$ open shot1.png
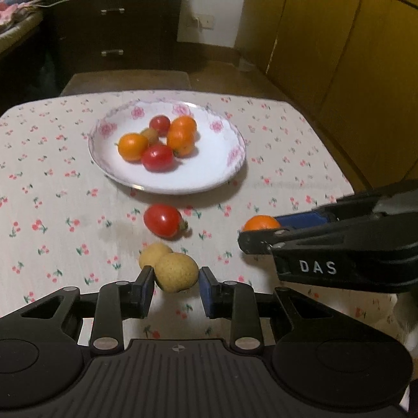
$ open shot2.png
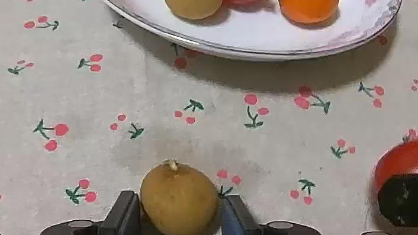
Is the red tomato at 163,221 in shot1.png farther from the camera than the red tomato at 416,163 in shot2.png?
Yep.
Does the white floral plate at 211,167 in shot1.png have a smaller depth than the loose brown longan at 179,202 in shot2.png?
Nope.
